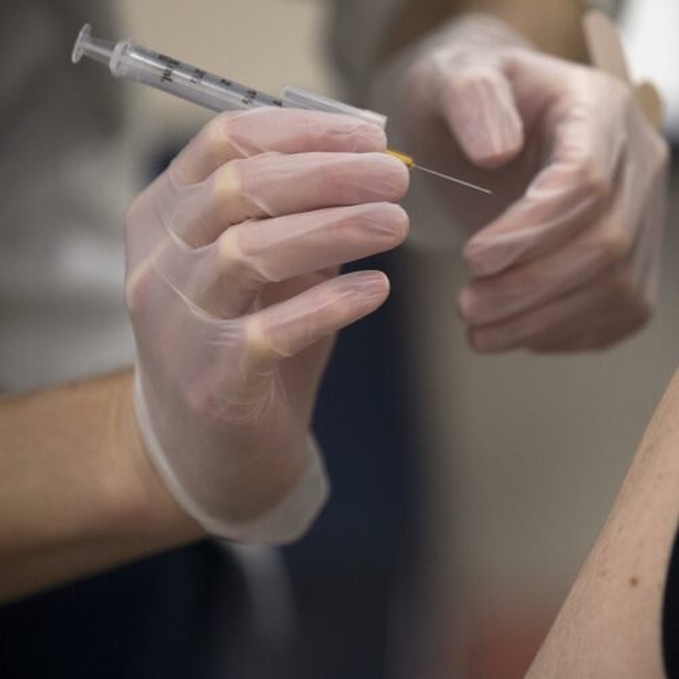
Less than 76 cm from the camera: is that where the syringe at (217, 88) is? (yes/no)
yes

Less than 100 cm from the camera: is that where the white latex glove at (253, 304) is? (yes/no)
yes

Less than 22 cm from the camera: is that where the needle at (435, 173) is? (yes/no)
no

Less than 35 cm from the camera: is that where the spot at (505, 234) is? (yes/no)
no

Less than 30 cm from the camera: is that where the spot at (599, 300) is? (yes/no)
no

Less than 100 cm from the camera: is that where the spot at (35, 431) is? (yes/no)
yes

